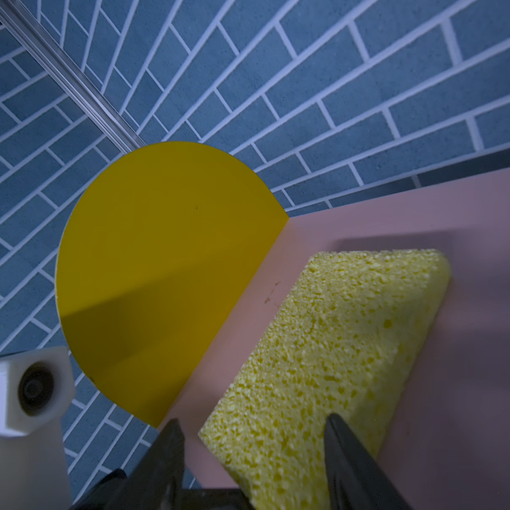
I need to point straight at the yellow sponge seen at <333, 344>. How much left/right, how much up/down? 0.039 m to the right / 0.000 m up
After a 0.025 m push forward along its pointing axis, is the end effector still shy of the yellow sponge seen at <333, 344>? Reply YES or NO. YES
